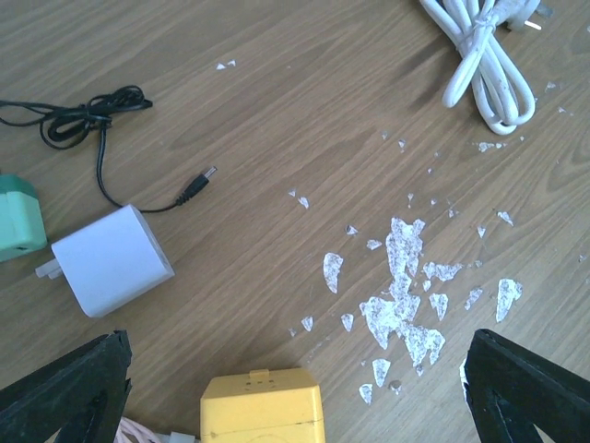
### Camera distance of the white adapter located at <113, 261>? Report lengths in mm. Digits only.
209

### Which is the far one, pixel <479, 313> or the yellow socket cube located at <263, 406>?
pixel <479, 313>

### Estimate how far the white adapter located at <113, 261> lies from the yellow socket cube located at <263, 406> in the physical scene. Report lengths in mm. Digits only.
117

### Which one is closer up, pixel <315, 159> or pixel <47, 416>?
pixel <47, 416>

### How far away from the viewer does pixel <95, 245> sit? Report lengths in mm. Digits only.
210

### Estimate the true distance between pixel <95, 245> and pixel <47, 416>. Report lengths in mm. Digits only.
163

